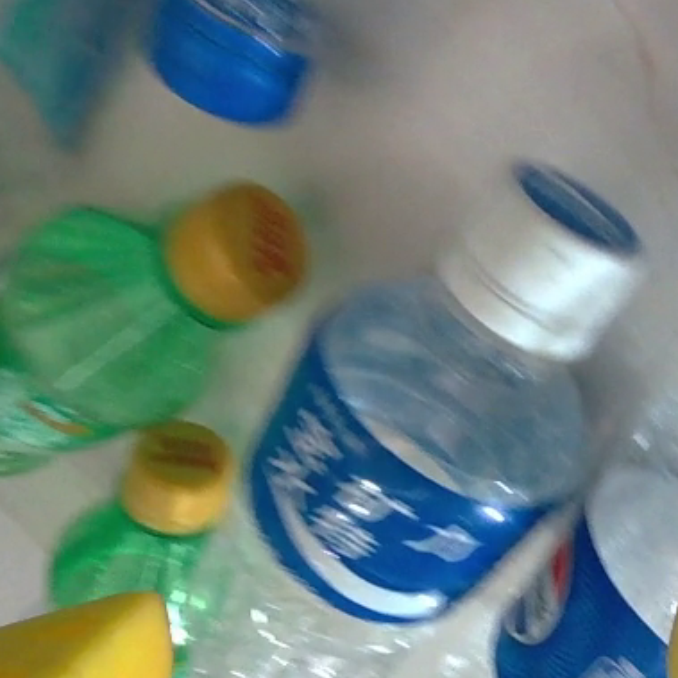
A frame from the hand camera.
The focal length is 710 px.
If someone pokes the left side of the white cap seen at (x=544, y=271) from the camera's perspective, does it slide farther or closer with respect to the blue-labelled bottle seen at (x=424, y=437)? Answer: farther
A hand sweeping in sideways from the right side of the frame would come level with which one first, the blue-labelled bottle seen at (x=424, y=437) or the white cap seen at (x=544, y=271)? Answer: the white cap
